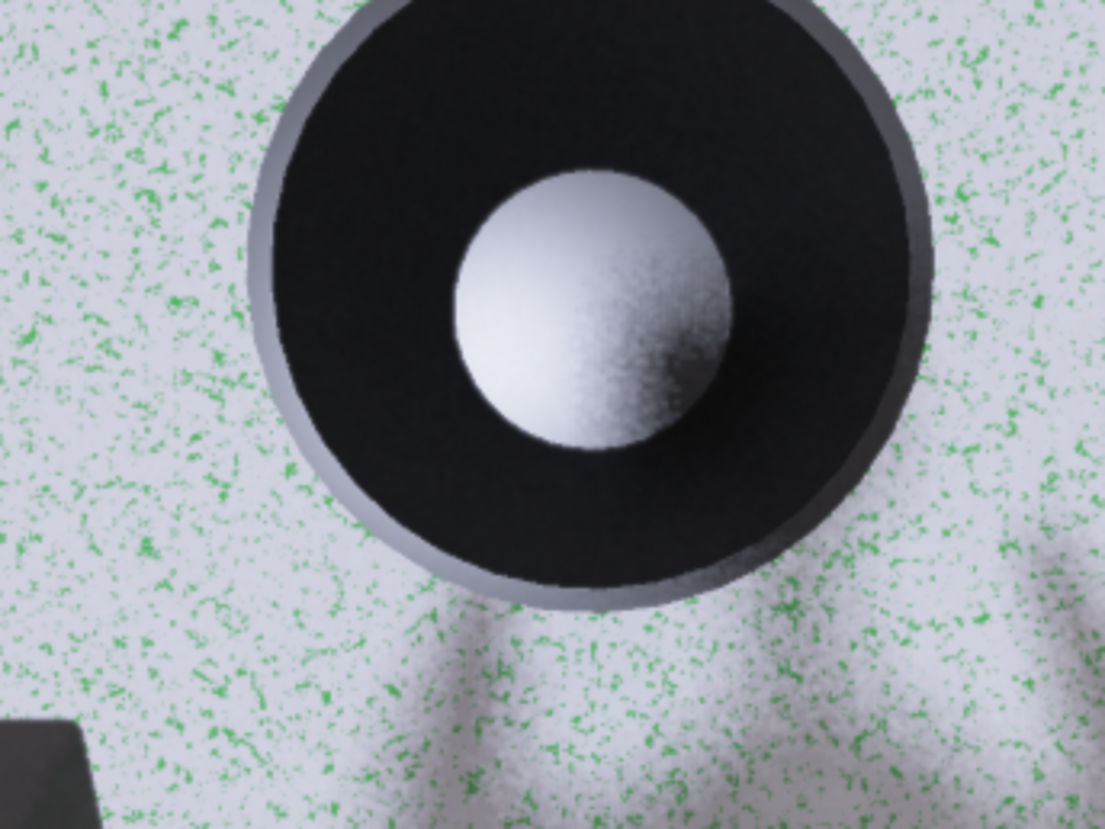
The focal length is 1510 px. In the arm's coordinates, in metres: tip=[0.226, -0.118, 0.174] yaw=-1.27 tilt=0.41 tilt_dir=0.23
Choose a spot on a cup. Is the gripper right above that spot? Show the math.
Cup: at (589, 265)
Going straight down, the gripper lands at: (701, 587)
Offset right in the picture ≈ -0.015 m
Offset up in the picture ≈ 0.047 m
Picture right, in the arm's axes = (cos(yaw), sin(yaw)) = (cos(-1.27), sin(-1.27)) = (0.296, -0.955)
Picture up, in the arm's axes = (-sin(yaw), cos(yaw)) = (0.955, 0.296)
Move = offset right × picture right + offset up × picture up = -0.015 × (0.296, -0.955) + 0.047 × (0.955, 0.296) = (0.040, 0.028) m
Target = tip + move = (0.226, -0.118) + (0.040, 0.028) = (0.266, -0.090) m
Distance to move = √(0.040² + 0.028²) = 0.049 m
Lined up (within 0.02 m)? 0.049 ≥ 0.02, so no
